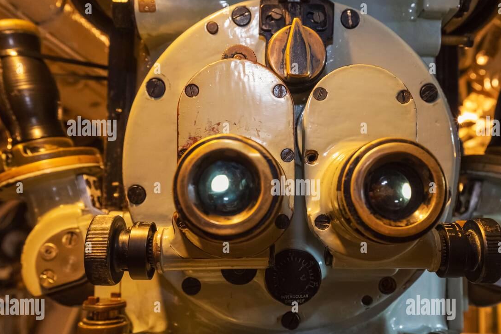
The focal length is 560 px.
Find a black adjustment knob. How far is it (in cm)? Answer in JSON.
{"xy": [118, 250], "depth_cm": 24.3}
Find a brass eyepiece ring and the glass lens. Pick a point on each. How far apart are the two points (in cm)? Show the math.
Brass eyepiece ring: at (417, 190), depth ≈ 22.5 cm
Glass lens: at (226, 188), depth ≈ 22.1 cm
Offset in the image plane ≈ 7.7 cm
Depth offset = 22.5 − 22.1 = 0.4 cm
Distance = √(offset in the image plane² + depth offset²) = √(7.7² + 0.4²) = 7.7 cm
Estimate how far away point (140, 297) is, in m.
0.298
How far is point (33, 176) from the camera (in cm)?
30.3
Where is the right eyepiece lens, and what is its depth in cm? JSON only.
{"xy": [391, 191], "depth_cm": 22.5}
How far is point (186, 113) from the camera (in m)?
0.243
